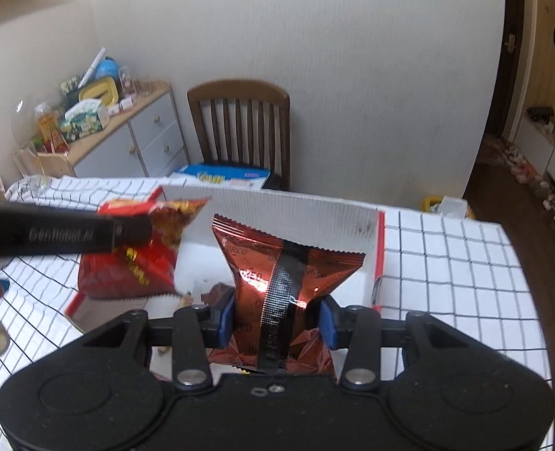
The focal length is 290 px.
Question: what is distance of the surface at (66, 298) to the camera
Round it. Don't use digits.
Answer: Thirty-four centimetres.

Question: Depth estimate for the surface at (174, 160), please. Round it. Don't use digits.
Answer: One hundred twelve centimetres.

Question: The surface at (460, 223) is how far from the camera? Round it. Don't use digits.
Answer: Thirty-nine centimetres.

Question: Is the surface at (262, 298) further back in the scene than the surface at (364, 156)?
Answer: No.

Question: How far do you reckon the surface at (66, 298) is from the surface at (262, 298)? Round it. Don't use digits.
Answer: Thirty-nine centimetres.

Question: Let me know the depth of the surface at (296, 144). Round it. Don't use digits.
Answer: One hundred ten centimetres.

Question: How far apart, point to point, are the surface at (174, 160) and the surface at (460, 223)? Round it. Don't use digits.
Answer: One hundred six centimetres.

